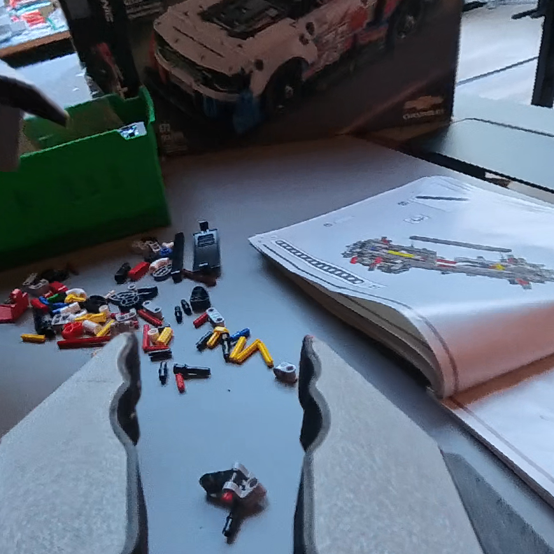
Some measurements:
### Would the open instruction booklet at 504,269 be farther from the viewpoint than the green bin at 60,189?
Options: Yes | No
No

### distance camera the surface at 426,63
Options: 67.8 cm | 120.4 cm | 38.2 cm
67.8 cm

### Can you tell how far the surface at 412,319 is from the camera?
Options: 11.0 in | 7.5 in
11.0 in

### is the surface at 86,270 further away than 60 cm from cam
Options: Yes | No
No

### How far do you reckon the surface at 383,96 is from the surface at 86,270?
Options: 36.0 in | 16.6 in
16.6 in

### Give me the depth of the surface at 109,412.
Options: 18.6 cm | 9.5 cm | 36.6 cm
9.5 cm

